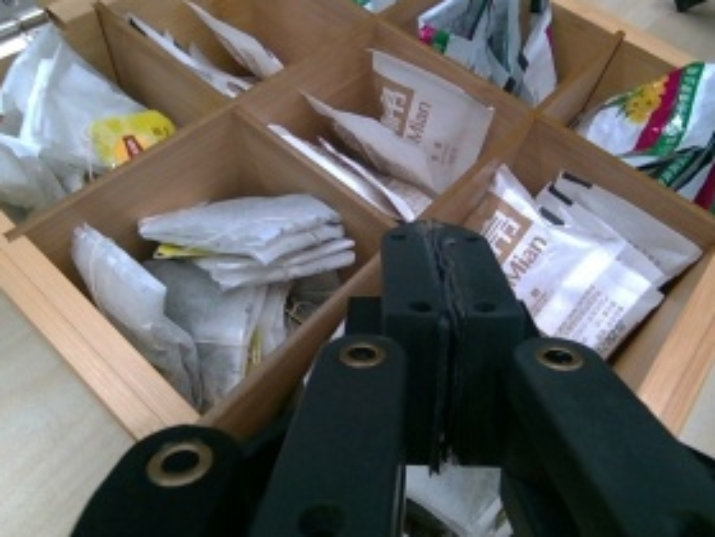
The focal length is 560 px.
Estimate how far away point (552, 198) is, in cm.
19.2
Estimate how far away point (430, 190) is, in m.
0.199
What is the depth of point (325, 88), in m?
0.200
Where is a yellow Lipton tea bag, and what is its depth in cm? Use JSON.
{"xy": [126, 134], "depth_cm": 17.4}
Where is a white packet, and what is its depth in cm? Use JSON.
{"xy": [126, 287], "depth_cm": 13.4}
